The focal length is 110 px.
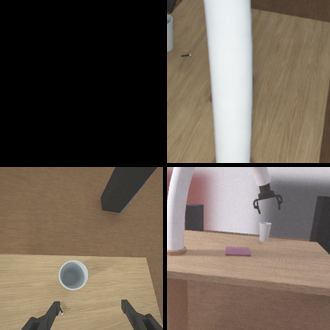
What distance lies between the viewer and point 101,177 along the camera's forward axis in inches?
79.53

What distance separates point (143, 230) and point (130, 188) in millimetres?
781

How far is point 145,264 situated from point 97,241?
3.589 ft

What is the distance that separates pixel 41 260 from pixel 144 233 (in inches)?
74.88

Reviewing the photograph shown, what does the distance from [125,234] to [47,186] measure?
139.0cm

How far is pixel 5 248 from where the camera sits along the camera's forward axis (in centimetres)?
122.9

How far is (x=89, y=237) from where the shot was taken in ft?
4.929

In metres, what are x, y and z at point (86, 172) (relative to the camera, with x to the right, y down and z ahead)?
(0.087, -1.376, 1.966)

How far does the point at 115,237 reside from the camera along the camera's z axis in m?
1.599

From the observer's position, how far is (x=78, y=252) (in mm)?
1388

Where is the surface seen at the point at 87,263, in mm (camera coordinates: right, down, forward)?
(21, 53, 375)

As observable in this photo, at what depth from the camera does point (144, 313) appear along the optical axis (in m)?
0.354

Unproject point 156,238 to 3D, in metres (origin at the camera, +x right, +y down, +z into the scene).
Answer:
(1.325, -0.177, 1.793)

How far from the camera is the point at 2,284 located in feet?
1.000

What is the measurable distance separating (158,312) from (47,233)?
4.307ft

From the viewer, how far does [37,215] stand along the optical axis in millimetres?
1447

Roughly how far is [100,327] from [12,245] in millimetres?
1261

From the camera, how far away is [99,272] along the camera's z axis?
37.3 cm
